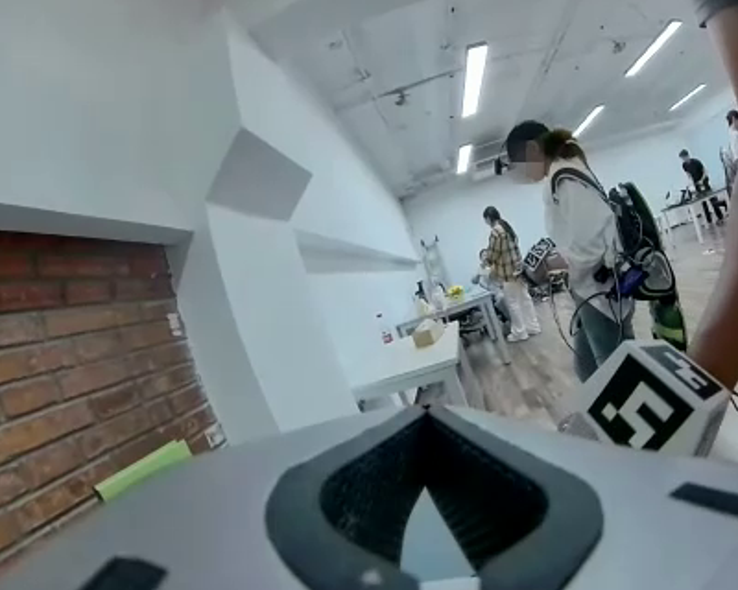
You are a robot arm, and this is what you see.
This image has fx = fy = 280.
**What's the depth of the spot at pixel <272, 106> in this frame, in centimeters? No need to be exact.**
80

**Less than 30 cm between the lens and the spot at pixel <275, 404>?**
no

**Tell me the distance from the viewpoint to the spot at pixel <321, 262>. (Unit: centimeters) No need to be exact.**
168

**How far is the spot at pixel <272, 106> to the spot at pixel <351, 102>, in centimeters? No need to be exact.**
226

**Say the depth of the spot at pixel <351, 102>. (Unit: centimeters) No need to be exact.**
257

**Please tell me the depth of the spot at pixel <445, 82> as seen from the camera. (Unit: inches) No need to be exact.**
101

